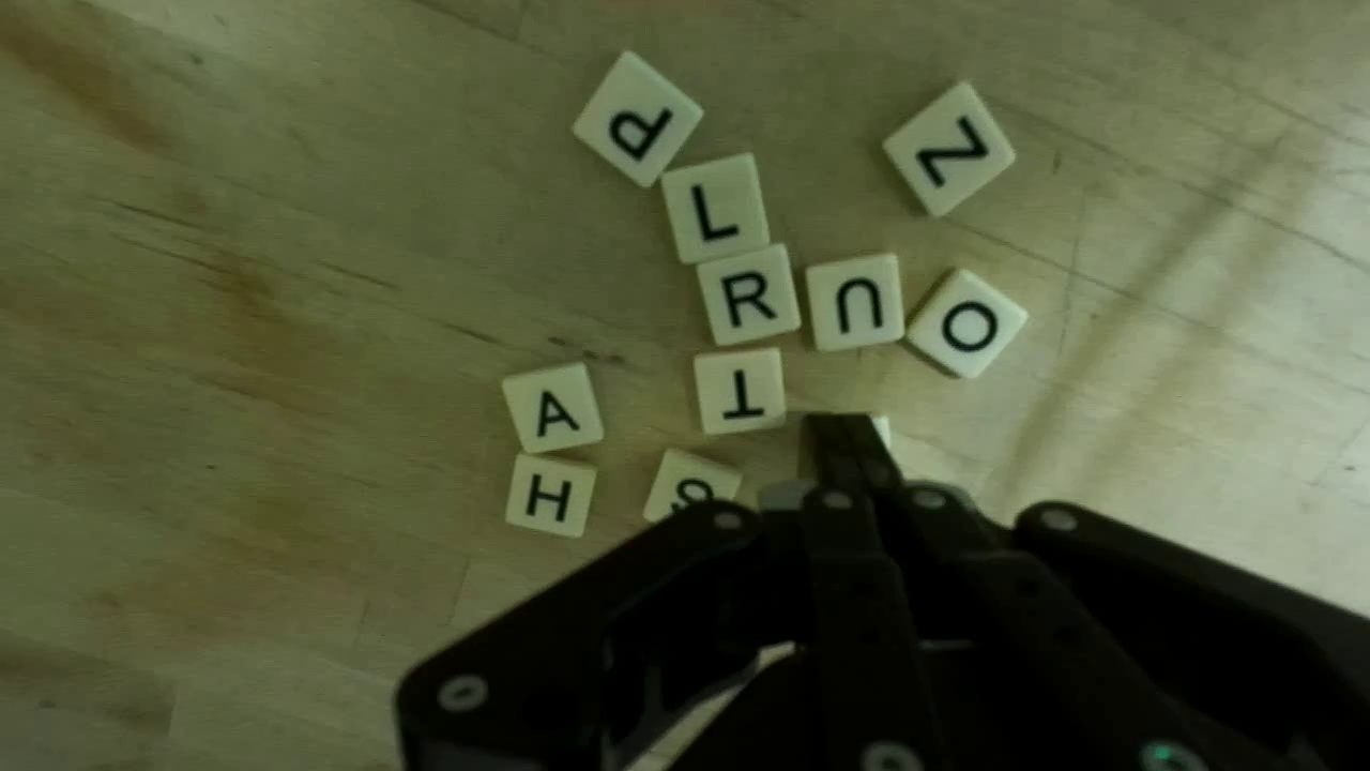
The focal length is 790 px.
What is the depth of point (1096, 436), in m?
0.178
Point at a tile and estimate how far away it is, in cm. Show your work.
Location: (948, 148)
Edge pixels: (922, 112), (980, 189)
Span in pixels = sqrt((980 - 922)^2 + (189 - 112)^2) = 96 px
True span: about 1.9 cm
Depth = focal length * true span / span in pixels = 790 * 1.9 / 96 = 15.6 cm
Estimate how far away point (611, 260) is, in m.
0.165
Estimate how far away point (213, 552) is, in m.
0.197
